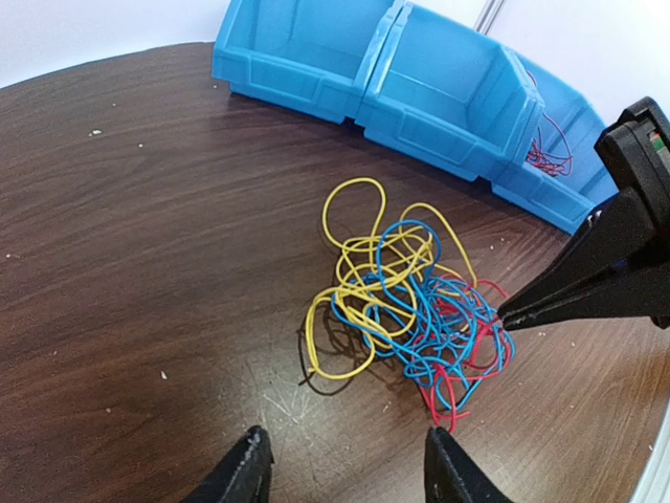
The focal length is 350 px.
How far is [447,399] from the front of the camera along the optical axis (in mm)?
209

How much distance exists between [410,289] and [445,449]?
0.157 metres

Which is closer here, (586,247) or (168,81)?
(586,247)

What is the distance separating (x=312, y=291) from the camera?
0.750ft

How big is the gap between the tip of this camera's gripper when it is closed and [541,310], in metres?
0.094

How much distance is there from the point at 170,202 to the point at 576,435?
1.187 feet

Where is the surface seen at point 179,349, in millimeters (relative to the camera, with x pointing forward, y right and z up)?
(182, -94, -50)

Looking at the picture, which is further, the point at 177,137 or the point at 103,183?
the point at 177,137

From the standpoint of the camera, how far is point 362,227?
27.3cm

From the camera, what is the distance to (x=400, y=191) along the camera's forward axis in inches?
12.28

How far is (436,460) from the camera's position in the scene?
0.261 feet

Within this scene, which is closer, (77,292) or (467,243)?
(77,292)

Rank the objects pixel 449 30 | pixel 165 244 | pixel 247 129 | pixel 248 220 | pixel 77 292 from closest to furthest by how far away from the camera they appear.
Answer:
pixel 77 292 → pixel 165 244 → pixel 248 220 → pixel 247 129 → pixel 449 30

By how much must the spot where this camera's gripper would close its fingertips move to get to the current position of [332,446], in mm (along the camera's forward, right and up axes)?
(83, -7, -48)

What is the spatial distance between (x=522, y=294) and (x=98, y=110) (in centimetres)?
38.6

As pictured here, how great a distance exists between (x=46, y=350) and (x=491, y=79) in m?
0.529

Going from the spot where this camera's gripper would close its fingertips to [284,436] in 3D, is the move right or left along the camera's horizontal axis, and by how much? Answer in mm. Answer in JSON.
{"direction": "left", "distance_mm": 33}

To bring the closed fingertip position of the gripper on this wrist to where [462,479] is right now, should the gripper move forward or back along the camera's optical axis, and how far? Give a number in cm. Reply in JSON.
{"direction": "back", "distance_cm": 2.9}

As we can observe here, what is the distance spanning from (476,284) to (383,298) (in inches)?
3.49

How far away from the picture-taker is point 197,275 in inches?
8.32

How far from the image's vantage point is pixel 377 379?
0.206m

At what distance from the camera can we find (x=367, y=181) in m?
0.307

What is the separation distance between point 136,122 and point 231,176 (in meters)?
0.124

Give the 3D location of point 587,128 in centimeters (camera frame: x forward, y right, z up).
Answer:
(38.2, 33.5, 18.4)

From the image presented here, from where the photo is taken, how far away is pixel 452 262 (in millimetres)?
279

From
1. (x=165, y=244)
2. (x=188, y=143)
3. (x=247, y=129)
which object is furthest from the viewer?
(x=247, y=129)

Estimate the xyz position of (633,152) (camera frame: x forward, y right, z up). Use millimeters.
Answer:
(93, 104, 39)
